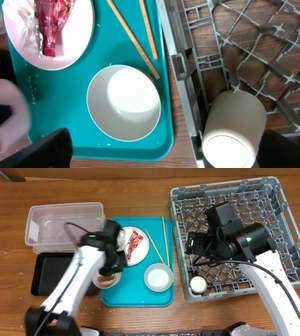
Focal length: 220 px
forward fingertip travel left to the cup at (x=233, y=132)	9.7cm
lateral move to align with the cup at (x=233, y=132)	Right: 6.9cm
